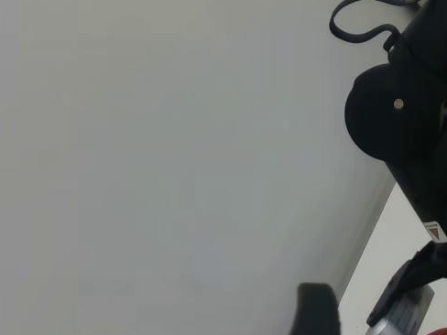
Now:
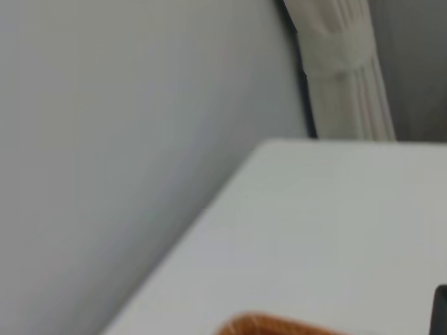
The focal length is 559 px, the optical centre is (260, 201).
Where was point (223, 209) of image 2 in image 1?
[398, 232]
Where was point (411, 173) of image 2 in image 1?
out of view
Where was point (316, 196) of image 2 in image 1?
out of view
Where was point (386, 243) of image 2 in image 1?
out of view
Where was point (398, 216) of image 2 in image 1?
out of view
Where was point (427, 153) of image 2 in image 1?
out of view
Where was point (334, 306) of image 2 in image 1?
out of view
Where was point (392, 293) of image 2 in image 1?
out of view
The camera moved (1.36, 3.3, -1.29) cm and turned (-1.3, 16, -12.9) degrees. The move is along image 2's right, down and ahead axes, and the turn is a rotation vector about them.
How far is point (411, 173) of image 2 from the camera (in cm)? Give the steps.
Same point in image 1: out of view, so can't triangulate
Depth by eye ≈ 82.9 cm
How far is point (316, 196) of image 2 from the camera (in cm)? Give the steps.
Same point in image 1: out of view, so can't triangulate
Depth by eye ≈ 84.2 cm
